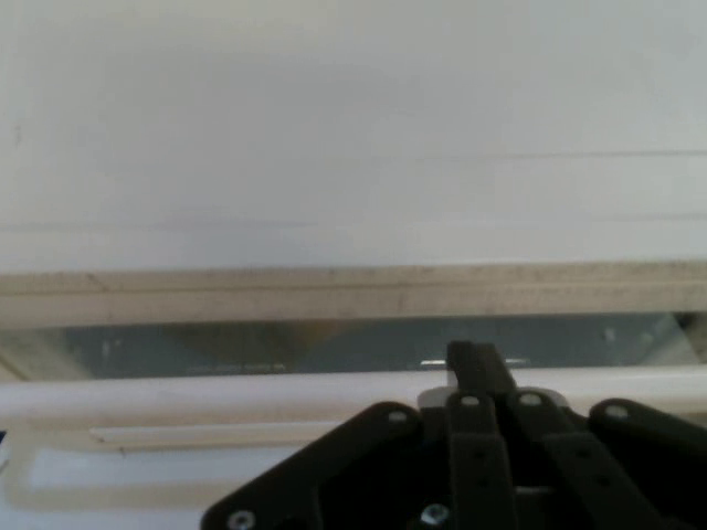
Point (319, 42) is at a depth of 32.5 centimeters.
The distance between the lens and the pale handle bar at (220, 395) is 26.4 centimeters.
From the camera's viewpoint, the closer of the black linkage at (486, 464) and point (486, 370) is the black linkage at (486, 464).
